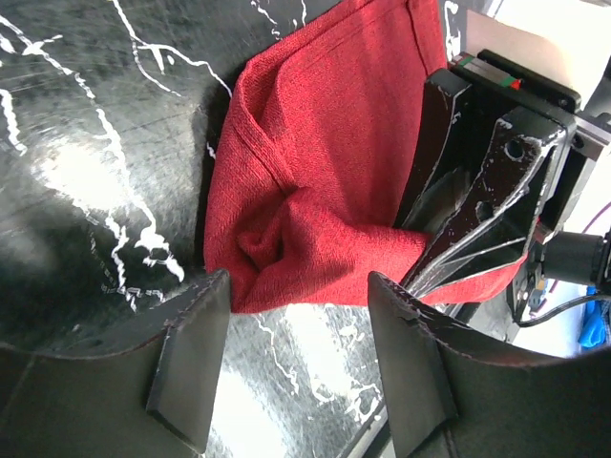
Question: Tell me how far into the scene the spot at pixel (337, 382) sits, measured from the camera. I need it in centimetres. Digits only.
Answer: 23.5

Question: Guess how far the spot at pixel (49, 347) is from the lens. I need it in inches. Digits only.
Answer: 4.9

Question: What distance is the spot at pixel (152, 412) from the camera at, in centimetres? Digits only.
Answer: 6.7

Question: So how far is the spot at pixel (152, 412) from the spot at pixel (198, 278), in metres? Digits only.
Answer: 0.094

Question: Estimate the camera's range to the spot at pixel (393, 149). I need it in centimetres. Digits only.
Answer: 23.8

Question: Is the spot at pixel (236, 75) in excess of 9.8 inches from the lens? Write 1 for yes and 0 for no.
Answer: 0

